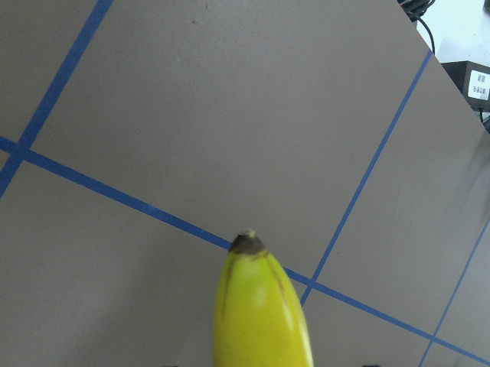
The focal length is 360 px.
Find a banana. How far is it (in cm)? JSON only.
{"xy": [261, 332], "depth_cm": 14.7}
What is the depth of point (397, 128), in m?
0.54
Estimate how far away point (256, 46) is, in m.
0.39
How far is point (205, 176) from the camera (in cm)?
39.2
